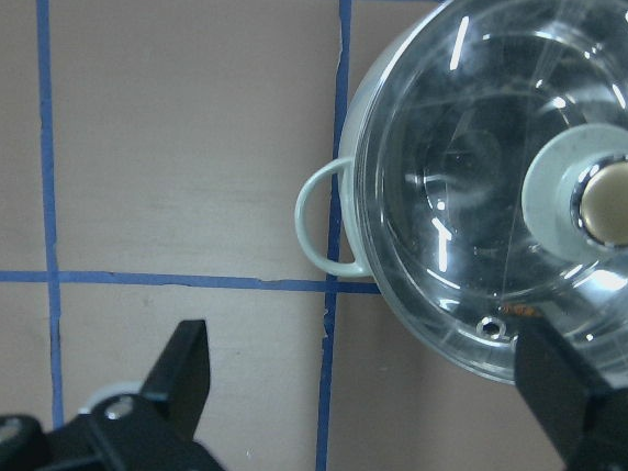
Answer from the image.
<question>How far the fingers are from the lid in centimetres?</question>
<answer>25.8</answer>
